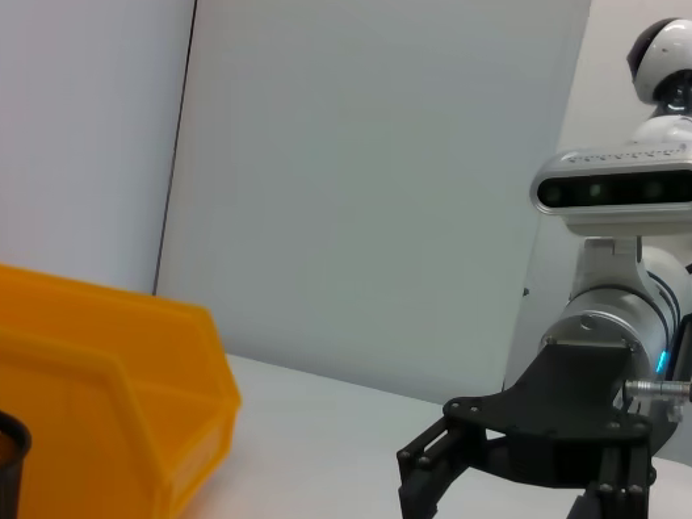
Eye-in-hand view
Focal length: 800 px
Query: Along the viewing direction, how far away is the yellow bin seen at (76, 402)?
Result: ~41.6 cm
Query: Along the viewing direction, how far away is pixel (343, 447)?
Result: ~65.5 cm
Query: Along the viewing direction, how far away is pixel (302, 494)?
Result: ~55.8 cm
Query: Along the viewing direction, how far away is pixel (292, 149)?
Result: ~83.1 cm
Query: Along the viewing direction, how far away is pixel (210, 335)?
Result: ~53.5 cm
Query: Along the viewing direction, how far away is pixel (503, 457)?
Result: ~40.1 cm
